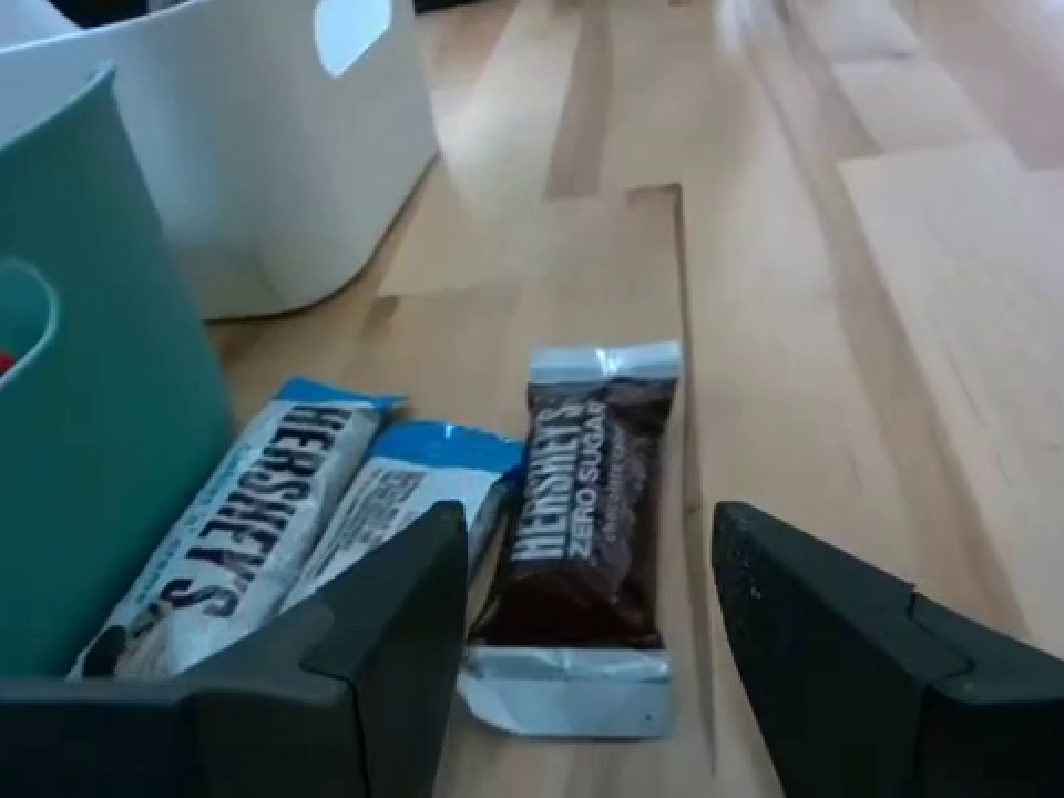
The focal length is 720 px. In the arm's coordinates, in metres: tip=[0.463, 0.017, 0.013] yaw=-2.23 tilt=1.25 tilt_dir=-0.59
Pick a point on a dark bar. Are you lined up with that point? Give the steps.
Dark bar: at (584, 526)
Where the gripper would land if lowered vertically: (598, 554)
Offset right in the picture ≈ -0.002 m
Offset up in the picture ≈ 0.006 m
Picture right, in the arm's axes = (cos(yaw), sin(yaw)) = (cos(-2.23), sin(-2.23)) = (-0.612, -0.790)
Picture up, in the arm's axes = (-sin(yaw), cos(yaw)) = (0.790, -0.612)
Move = offset right * picture right + offset up * picture up = -0.002 * (-0.612, -0.790) + 0.006 * (0.790, -0.612) = (0.006, -0.002) m
Goal = tip + move = (0.463, 0.017) + (0.006, -0.002) = (0.469, 0.015) m
Distance to move = sqrt(0.006^2 + (-0.002)^2) = 0.006 m
Lined up (within 0.02 m)? 0.006 < 0.02, so yes
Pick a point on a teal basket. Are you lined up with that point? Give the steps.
Teal basket: at (12, 444)
Where the gripper would land if lowered vertically: (598, 554)
Offset right in the picture ≈ -0.083 m
Offset up in the picture ≈ 0.006 m
Picture right, in the arm's axes = (cos(yaw), sin(yaw)) = (cos(-2.23), sin(-2.23)) = (-0.612, -0.790)
Picture up, in the arm's axes = (-sin(yaw), cos(yaw)) = (0.790, -0.612)
Move = offset right * picture right + offset up * picture up = -0.083 * (-0.612, -0.790) + 0.006 * (0.790, -0.612) = (0.056, 0.062) m
Goal = tip + move = (0.463, 0.017) + (0.056, 0.062) = (0.519, 0.079) m
Distance to move = sqrt(0.056^2 + 0.062^2) = 0.084 m
Lined up (within 0.02 m)? 0.084 >= 0.02, so no
